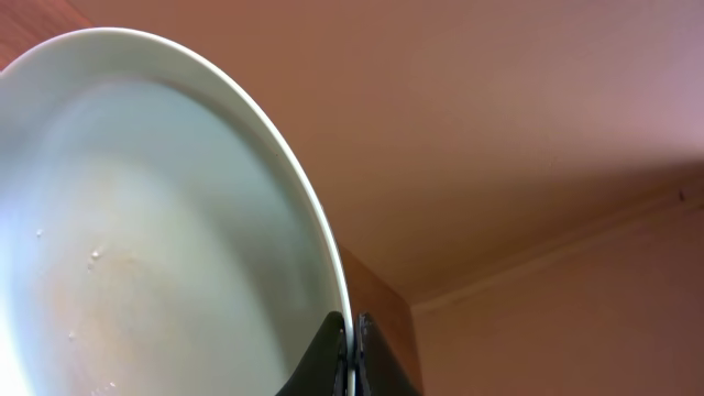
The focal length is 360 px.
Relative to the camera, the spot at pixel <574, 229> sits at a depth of 78.1 cm.
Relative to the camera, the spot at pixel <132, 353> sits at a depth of 12.1 cm.
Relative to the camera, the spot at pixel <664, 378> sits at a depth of 59.6 cm.
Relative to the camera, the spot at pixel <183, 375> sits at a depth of 11.7 cm.
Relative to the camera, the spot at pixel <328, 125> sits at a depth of 58.3 cm.
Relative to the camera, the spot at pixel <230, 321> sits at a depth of 11.1 cm.
